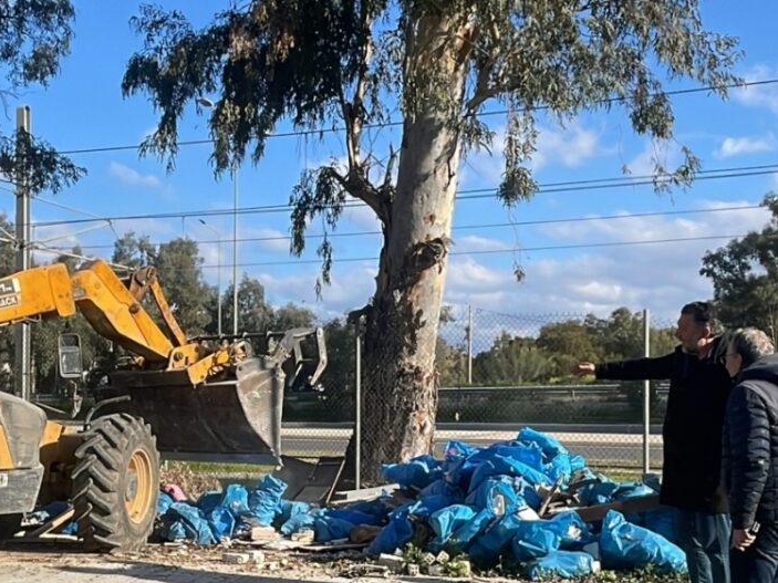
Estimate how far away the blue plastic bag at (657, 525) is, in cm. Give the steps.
Edge pixels: (630, 519), (677, 544)
Physical size: about 42.7 cm
Apparent size = sqrt((677 - 630)^2 + (544 - 519)^2) = 53 px
Focal length: about 1070 px
Distance from the camera = focal length * physical size / apparent size = 1070 * 42.7 / 53 = 862.1 cm
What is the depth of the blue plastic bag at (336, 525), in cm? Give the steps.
Edge pixels: (312, 526), (354, 526)
Physical size: about 36.8 cm
Apparent size = 354 - 312 = 42 px
Distance from the camera = focal length * physical size / apparent size = 1070 * 36.8 / 42 = 937.5 cm
